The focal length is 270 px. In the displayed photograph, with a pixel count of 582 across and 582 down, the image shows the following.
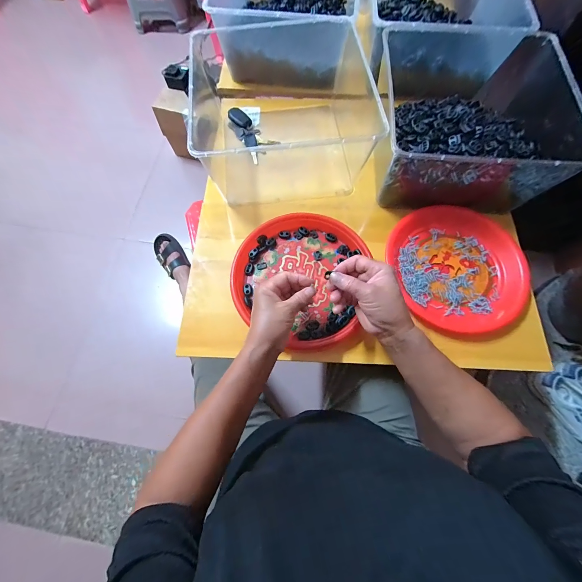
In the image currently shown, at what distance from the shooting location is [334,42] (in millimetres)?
522

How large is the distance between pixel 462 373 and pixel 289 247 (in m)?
0.32

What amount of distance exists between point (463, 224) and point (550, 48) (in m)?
0.33

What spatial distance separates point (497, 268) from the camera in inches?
18.64

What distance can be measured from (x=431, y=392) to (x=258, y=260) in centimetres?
32.8

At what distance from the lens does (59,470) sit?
2.637ft

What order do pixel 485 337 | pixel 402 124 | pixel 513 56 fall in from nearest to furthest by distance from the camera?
1. pixel 485 337
2. pixel 402 124
3. pixel 513 56

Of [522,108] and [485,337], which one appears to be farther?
[522,108]

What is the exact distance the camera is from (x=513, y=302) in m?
0.45

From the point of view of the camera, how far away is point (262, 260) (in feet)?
1.57

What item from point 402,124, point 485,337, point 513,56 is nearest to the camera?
point 485,337

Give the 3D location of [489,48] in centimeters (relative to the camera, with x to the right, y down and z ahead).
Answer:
(39.2, -48.2, 53.8)

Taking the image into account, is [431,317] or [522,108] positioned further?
[522,108]

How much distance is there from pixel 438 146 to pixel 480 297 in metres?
0.26

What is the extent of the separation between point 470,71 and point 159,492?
0.89 metres

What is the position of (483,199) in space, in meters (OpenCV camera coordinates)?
(0.325, -0.156, 0.459)

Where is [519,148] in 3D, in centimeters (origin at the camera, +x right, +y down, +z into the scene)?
(39.2, -24.7, 46.9)

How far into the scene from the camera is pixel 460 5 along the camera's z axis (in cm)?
65.8

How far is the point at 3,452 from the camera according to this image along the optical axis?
2.746ft

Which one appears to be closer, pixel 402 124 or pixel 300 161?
pixel 402 124

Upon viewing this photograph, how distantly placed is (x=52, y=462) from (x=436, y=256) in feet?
3.96

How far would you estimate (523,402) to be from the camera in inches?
32.68

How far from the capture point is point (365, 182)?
0.54 metres
